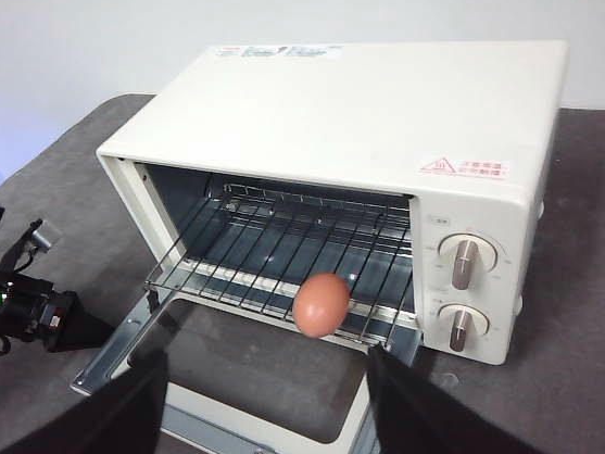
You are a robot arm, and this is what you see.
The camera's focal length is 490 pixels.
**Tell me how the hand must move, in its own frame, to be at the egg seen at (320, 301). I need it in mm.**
It's 47 millimetres right, 125 millimetres down and 270 millimetres forward in the gripper's frame.

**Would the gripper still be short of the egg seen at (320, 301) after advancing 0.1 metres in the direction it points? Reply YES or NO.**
YES.

